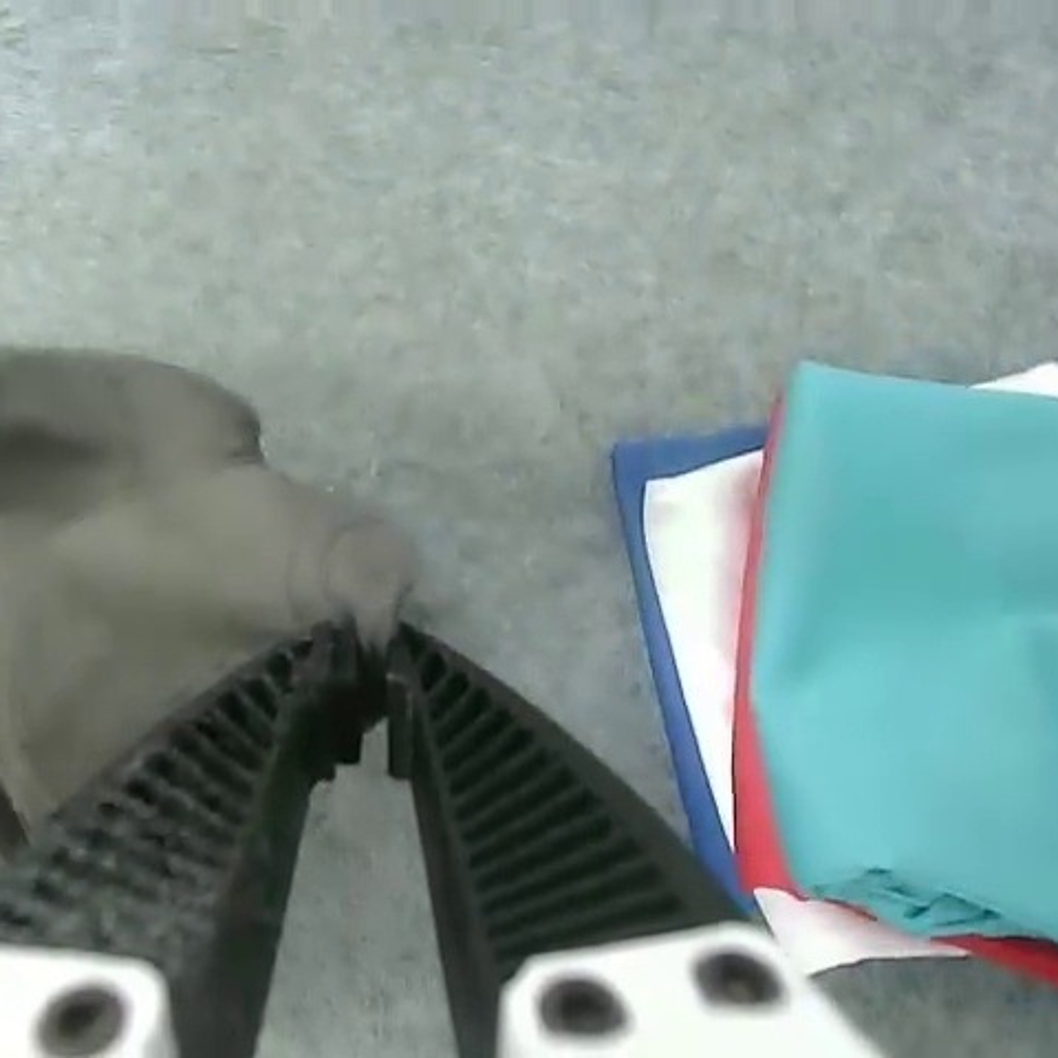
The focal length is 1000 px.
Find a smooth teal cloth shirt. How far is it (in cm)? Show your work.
Location: (948, 666)
Edge pixels: (946, 386), (946, 933)
Apparent size = 933 - 386 = 547 px
Physical size ~ 13.5 cm
Depth = focal length * physical size / apparent size = 1000 * 13.5 / 547 = 24.7 cm
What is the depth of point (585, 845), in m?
0.095
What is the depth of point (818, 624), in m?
0.260
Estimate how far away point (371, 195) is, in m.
0.363
